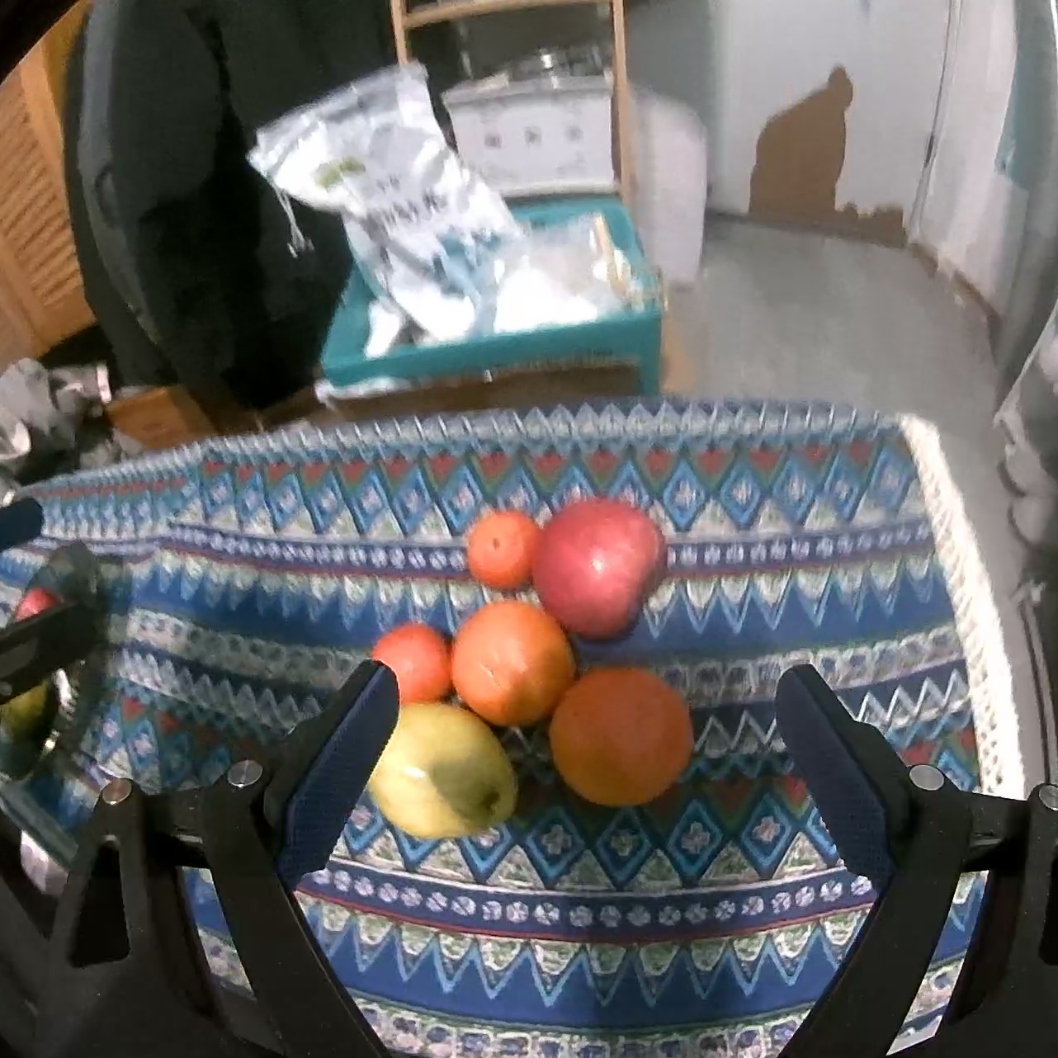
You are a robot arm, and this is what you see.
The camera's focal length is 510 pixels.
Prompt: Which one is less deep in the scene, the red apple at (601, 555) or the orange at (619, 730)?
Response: The orange

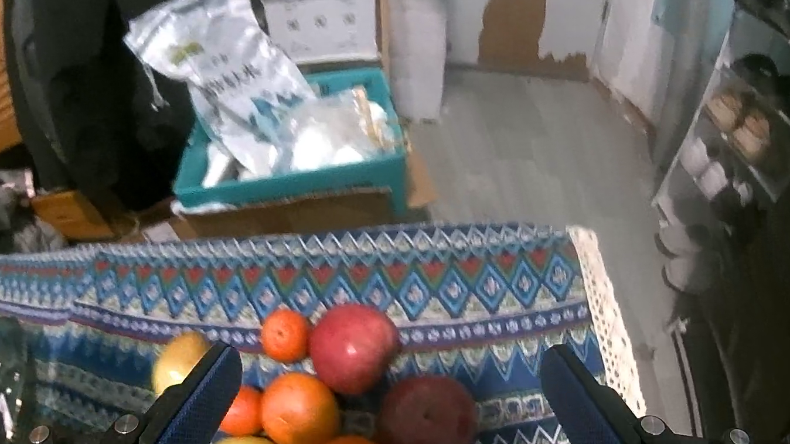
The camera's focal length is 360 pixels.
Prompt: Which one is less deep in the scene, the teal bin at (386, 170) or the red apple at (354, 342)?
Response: The red apple

